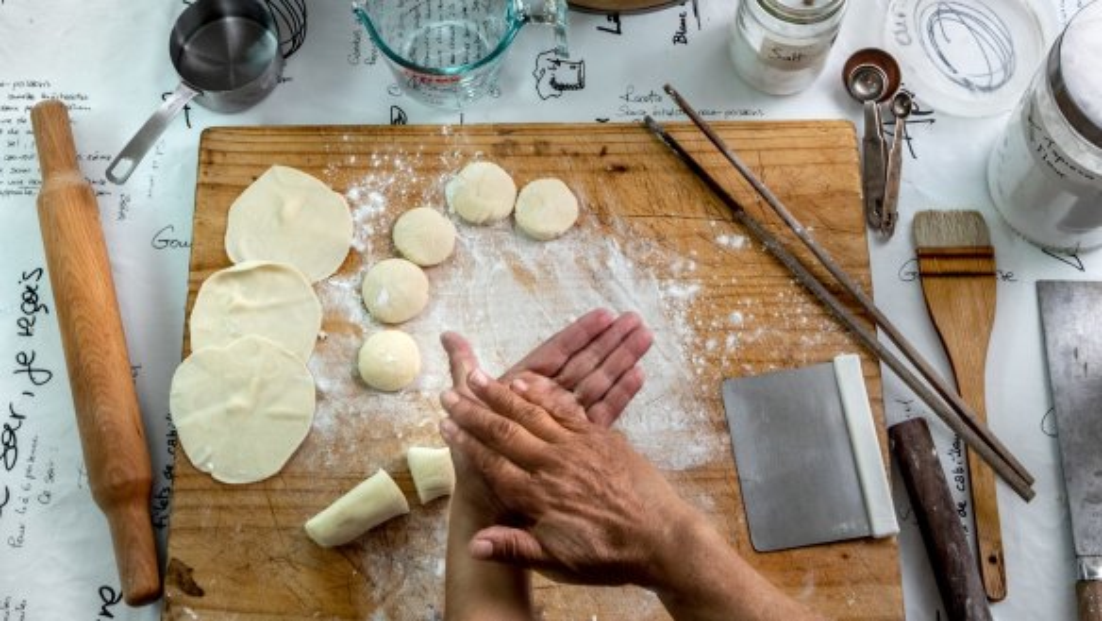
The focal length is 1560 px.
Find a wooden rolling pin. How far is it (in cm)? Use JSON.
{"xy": [95, 353], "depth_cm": 120.1}
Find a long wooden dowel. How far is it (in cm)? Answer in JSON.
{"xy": [857, 293], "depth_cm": 120.6}
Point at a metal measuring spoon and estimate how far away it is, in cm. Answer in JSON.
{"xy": [872, 91], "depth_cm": 128.3}
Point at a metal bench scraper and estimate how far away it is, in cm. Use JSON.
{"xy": [808, 455], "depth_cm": 117.2}
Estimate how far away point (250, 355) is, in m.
1.204
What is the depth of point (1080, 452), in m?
1.190
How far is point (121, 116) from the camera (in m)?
1.313
